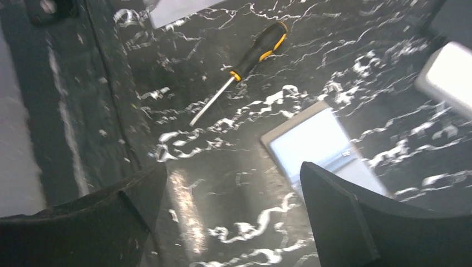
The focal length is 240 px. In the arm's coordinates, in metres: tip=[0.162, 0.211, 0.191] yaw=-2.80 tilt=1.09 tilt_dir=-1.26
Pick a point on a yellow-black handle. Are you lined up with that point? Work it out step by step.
Yellow-black handle: at (269, 40)
Spot straight below the gripper: (226, 179)
Offset right in the image ≈ 0.057 m
Offset up in the image ≈ 0.185 m
Image right, in the arm's axes = (cos(yaw), sin(yaw)) = (cos(-2.80), sin(-2.80)) = (-0.942, -0.335)
Image up, in the arm's axes = (-sin(yaw), cos(yaw)) = (0.335, -0.942)
Move = offset right * image right + offset up * image up = 0.057 * (-0.942, -0.335) + 0.185 * (0.335, -0.942) = (0.008, -0.193) m
Target = tip + move = (0.162, 0.211) + (0.008, -0.193) = (0.170, 0.018) m
Distance to move = sqrt(0.008^2 + (-0.193)^2) = 0.193 m
Lined up (within 0.02 m)? 0.193 >= 0.02, so no
